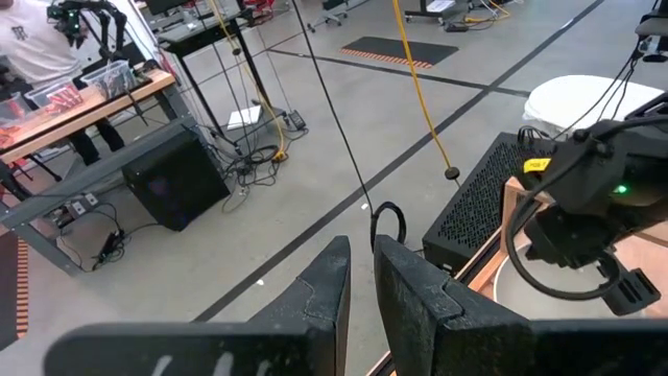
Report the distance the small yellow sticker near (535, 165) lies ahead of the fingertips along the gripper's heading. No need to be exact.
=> Still 28 centimetres.
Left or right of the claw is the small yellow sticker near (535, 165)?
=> Right, that's it.
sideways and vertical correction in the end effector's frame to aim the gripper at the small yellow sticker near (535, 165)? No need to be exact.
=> You'd move 22 centimetres to the right and 5 centimetres down.
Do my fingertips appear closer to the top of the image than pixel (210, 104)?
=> No.
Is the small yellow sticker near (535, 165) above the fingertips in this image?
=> Yes.
